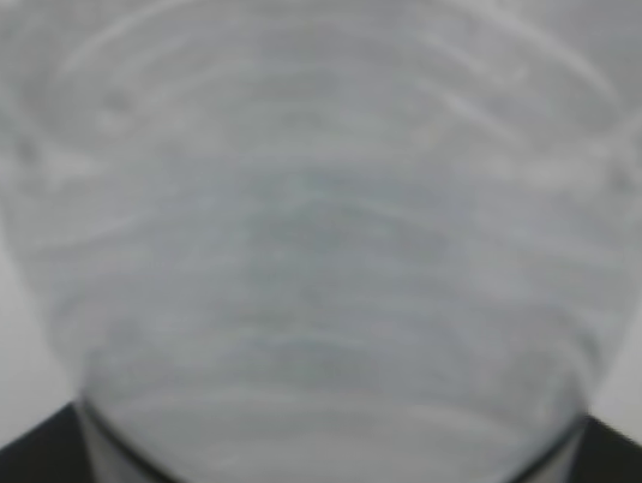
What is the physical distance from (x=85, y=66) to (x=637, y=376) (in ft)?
0.92

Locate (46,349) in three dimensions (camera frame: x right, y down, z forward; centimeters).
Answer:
(-10.0, 3.9, 21.9)

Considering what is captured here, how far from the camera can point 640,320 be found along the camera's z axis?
0.21 meters

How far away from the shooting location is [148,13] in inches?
11.94

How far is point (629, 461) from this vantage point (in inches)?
2.80

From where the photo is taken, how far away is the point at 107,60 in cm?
30.0

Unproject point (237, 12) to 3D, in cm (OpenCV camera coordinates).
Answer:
(-4.4, -12.0, 30.3)

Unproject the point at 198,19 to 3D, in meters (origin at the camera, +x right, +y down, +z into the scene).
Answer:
(-0.064, -0.116, 0.303)

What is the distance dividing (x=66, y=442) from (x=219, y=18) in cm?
26.7

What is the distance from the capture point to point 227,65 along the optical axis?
0.985 feet

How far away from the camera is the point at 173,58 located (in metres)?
0.30

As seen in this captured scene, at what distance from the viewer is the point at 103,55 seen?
0.30m

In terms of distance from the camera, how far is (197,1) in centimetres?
30.3

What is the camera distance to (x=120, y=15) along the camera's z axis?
303 millimetres

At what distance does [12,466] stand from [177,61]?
0.857 feet
